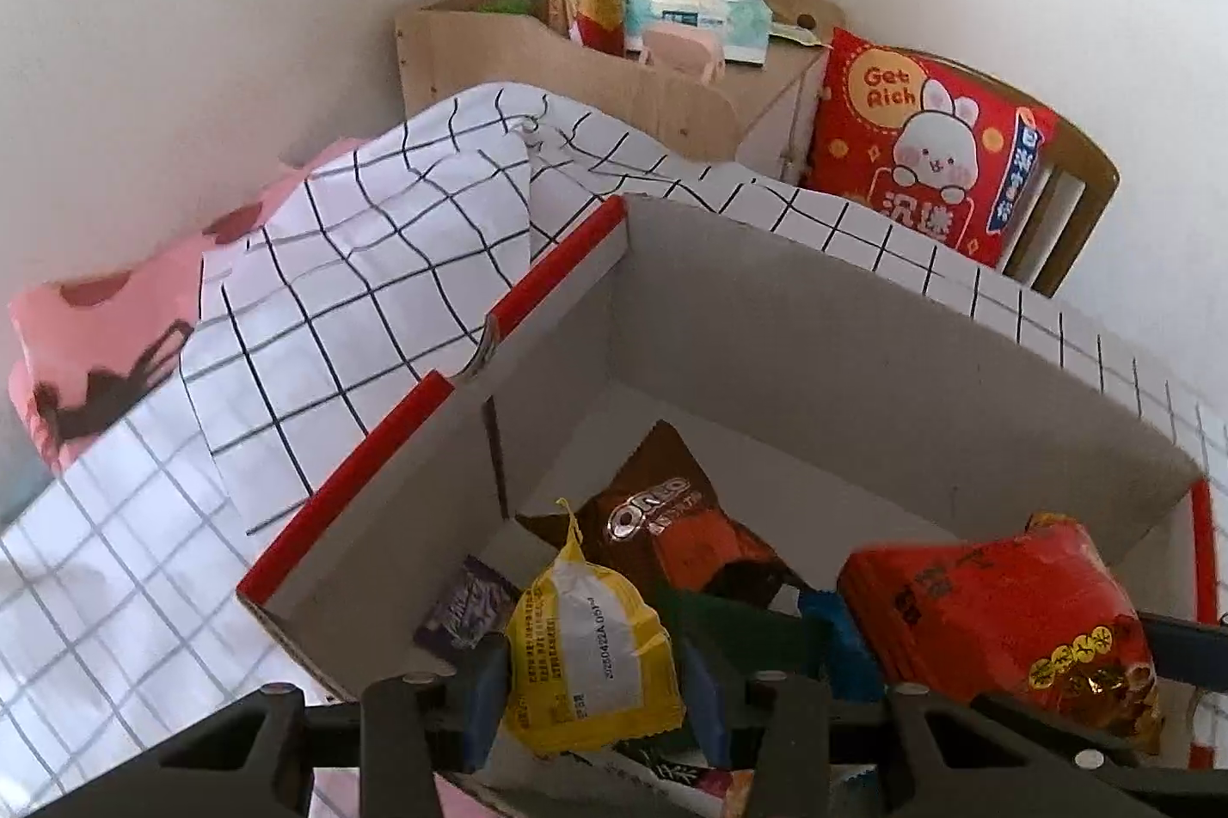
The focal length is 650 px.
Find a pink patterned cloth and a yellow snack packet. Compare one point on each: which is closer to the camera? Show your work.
Pink patterned cloth: pixel (101, 341), depth ≈ 31.8 cm
Yellow snack packet: pixel (593, 667), depth ≈ 13.6 cm
Compare the depths: 13.6 < 31.8
Closer to the camera: yellow snack packet
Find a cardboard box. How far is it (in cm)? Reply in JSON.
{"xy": [847, 412], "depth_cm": 26.7}
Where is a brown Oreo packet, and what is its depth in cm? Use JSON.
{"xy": [660, 528], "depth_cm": 22.0}
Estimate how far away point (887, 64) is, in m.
0.67
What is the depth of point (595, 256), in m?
0.23
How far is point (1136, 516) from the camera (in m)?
0.21
